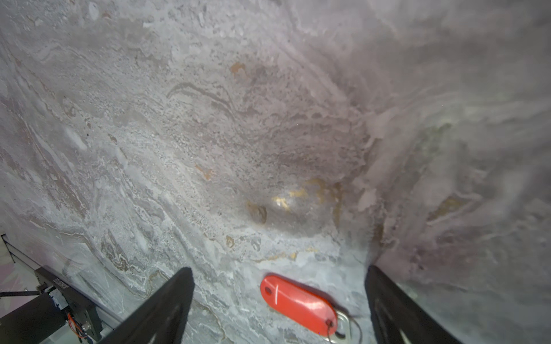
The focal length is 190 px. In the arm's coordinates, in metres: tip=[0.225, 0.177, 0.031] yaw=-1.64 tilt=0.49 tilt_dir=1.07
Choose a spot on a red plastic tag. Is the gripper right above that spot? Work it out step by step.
Red plastic tag: pixel (298, 304)
Where the gripper would land: (290, 250)
Gap right in the image ≈ 0.007 m
Gap up in the image ≈ -0.032 m
Image right, in the arm's axes = (cos(yaw), sin(yaw)) = (cos(-1.64), sin(-1.64)) = (-0.069, -0.998)
Image up, in the arm's axes = (-sin(yaw), cos(yaw)) = (0.998, -0.069)
Move = gap right * image right + gap up * image up = 0.007 * (-0.069, -0.998) + (-0.032) * (0.998, -0.069) = (-0.032, -0.005) m
Target = tip + move = (0.225, 0.177) + (-0.032, -0.005) = (0.193, 0.172) m
Length of the move = sqrt((-0.032)^2 + (-0.005)^2) = 0.032 m
Lined up (within 0.02 m)? 0.032 >= 0.02, so no
